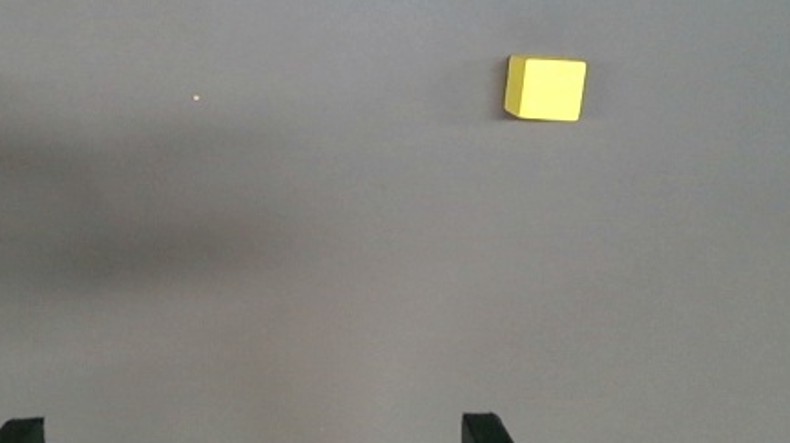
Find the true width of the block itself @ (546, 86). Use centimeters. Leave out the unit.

6

